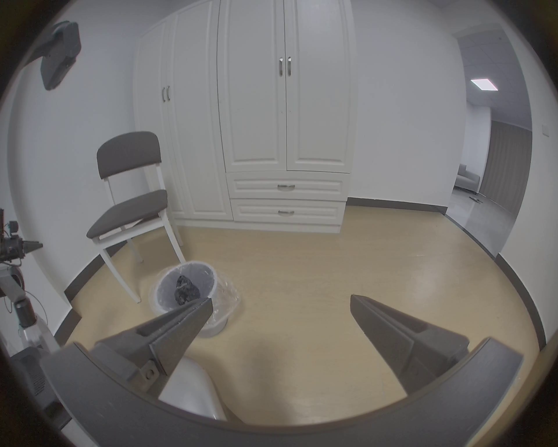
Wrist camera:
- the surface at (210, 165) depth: 0.913 m
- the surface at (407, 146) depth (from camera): 1.115 m
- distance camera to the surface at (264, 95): 0.673 m
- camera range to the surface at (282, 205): 1.006 m
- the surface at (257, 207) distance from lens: 1.037 m
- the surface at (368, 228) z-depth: 1.126 m
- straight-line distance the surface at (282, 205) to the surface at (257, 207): 0.180 m
